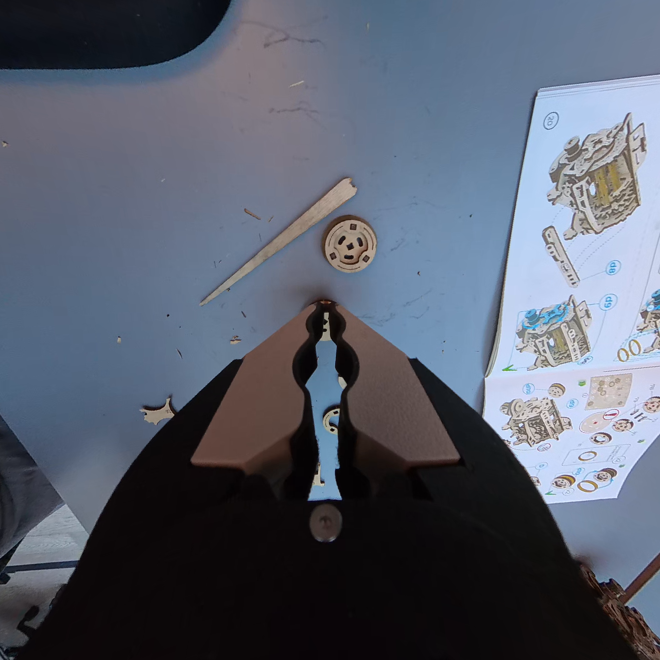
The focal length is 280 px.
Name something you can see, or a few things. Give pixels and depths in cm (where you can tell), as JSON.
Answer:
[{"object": "grey table", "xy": [143, 178], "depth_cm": 13.0}, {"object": "small wooden ring", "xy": [330, 421]}, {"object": "open instruction booklet", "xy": [571, 285], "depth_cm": 15.8}, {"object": "wood scrap", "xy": [158, 410], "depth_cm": 18.9}]

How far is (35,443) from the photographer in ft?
0.66

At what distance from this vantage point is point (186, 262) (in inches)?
5.82

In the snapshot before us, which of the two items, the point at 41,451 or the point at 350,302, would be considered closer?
the point at 350,302

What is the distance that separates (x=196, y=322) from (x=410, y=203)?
0.14 m

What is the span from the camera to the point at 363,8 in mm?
107

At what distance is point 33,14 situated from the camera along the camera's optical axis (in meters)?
0.09

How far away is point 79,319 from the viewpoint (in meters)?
0.16

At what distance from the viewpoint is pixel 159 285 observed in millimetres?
153

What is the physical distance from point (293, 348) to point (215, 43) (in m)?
0.12

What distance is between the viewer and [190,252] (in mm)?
146

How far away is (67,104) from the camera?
11.7 centimetres

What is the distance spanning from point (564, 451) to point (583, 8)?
26.6 centimetres

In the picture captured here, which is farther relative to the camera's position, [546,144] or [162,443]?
[546,144]

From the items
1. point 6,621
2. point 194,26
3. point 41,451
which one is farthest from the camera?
point 6,621

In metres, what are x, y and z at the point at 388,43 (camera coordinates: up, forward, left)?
(0.116, 0.112, -0.024)

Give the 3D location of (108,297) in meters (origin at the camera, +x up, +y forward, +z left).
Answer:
(0.018, 0.155, 0.124)

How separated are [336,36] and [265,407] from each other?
14.4 cm
